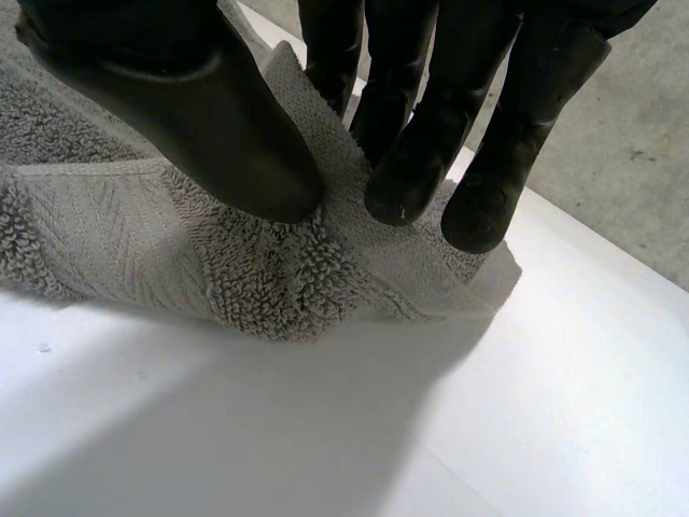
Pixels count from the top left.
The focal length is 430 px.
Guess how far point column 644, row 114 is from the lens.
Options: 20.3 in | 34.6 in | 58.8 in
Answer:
20.3 in
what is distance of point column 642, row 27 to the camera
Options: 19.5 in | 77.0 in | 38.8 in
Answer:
19.5 in
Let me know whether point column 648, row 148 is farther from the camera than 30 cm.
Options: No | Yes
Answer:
Yes
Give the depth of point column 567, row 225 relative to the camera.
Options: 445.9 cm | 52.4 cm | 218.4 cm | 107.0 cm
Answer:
52.4 cm
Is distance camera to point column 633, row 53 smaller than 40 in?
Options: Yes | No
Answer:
Yes
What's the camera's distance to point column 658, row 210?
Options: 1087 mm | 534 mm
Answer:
534 mm
